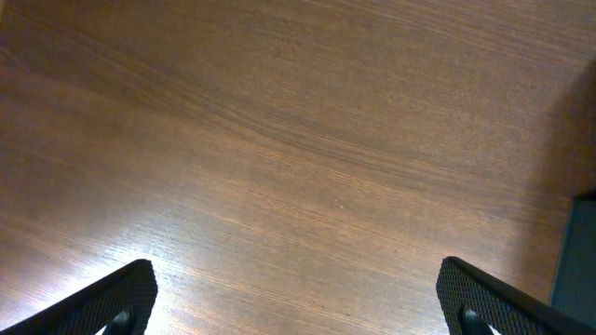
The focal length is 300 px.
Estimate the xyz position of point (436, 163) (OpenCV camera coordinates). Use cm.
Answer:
(15.3, -0.5, 33.6)

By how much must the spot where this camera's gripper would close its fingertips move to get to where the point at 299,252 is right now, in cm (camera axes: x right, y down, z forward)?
(0.2, 6.5, 25.9)

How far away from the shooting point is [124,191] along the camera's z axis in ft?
1.223

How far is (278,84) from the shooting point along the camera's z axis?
0.350m

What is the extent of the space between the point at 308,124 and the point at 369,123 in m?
0.068

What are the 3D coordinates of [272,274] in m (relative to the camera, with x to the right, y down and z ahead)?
(-0.031, 0.126, 0.358)

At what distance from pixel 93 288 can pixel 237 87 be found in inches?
12.20

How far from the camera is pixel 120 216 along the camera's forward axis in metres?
0.374

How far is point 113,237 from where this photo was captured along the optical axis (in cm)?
37.6

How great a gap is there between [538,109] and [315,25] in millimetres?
261

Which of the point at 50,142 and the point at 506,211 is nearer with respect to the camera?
the point at 506,211

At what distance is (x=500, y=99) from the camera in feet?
1.072

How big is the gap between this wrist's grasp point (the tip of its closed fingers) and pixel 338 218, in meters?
0.258

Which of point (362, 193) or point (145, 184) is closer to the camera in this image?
point (362, 193)

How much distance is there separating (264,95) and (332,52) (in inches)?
3.60

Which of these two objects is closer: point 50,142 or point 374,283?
point 374,283

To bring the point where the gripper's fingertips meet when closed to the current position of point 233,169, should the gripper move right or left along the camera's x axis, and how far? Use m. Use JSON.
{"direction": "left", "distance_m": 0.076}

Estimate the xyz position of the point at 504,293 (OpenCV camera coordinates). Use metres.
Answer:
(0.047, 0.029, 0.068)

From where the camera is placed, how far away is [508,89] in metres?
0.326

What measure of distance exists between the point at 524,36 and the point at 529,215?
19.4cm

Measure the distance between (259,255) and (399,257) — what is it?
0.162m

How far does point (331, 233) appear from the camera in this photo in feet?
1.147

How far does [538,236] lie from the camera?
32.7 cm

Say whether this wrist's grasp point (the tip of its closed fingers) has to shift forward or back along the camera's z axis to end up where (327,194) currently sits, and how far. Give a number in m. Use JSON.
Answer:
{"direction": "forward", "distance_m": 0.253}

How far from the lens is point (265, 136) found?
1.159 feet
